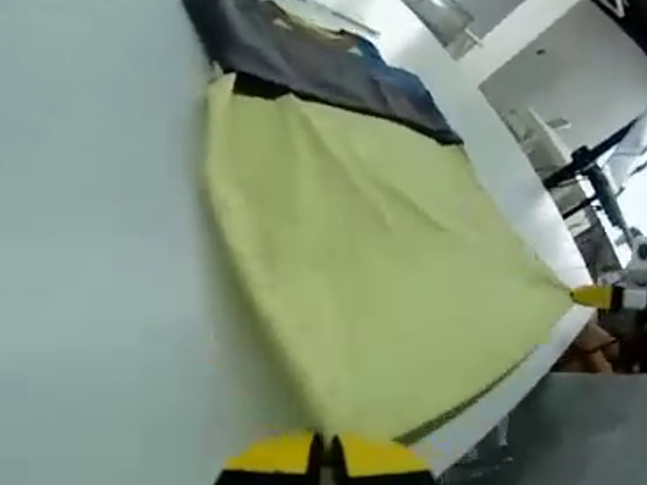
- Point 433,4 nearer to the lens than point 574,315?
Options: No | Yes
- No
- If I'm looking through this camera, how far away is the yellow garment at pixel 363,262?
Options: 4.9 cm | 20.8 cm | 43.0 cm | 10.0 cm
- 20.8 cm
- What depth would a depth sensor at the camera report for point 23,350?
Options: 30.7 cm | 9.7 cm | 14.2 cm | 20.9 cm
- 9.7 cm
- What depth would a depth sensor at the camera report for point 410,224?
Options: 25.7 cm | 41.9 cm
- 25.7 cm
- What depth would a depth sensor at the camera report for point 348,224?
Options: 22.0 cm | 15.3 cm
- 22.0 cm
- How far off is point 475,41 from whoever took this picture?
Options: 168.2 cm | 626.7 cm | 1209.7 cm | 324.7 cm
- 324.7 cm
